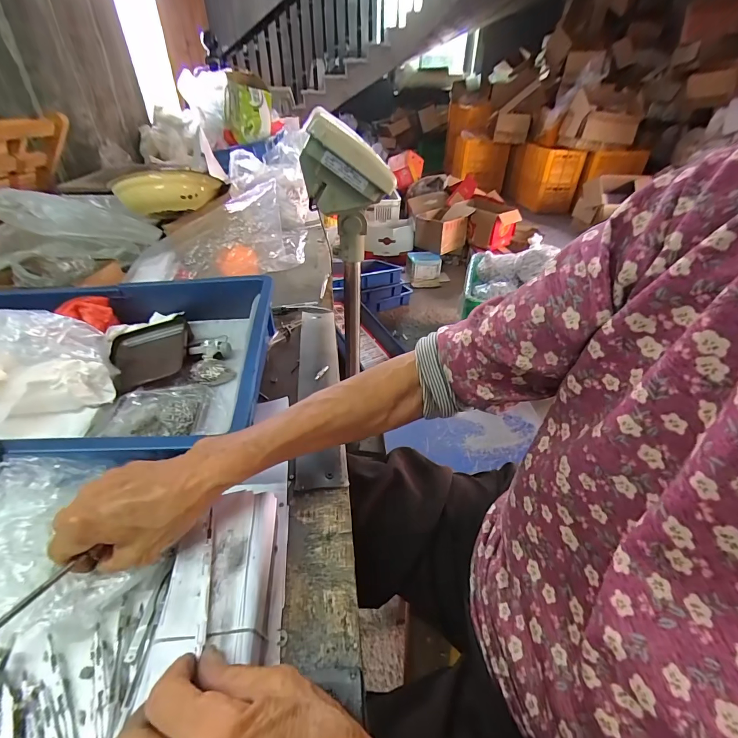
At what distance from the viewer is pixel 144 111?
5.576ft

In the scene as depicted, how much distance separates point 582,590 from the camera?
235 millimetres

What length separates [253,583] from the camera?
248 millimetres

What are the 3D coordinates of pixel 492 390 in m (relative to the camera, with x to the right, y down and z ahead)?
(0.101, 0.018, 0.302)

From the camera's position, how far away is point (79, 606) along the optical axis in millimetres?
262

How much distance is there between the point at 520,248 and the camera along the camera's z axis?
7.885 ft

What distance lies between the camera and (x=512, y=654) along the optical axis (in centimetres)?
27.0

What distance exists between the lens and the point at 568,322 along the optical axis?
238 millimetres

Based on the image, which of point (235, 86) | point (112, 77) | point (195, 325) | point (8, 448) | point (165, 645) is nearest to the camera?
point (165, 645)

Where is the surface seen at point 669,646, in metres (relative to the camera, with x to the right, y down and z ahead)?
(0.134, 0.124, 0.166)

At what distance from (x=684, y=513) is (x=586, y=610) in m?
0.107

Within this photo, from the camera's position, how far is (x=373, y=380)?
325 millimetres

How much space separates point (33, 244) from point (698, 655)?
3.361 feet

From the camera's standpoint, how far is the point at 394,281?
2.018 metres

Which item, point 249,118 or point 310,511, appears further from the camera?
point 249,118

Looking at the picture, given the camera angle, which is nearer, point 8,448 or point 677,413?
point 677,413

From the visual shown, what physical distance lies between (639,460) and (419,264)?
2.317m

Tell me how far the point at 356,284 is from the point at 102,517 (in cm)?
72.5

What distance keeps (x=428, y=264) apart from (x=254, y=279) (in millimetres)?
2029

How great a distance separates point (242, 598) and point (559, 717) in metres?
0.202

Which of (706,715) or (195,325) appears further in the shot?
(195,325)

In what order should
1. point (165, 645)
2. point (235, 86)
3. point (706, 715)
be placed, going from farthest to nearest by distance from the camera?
point (235, 86) > point (165, 645) > point (706, 715)

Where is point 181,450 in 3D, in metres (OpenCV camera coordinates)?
(-0.155, 0.067, 0.306)
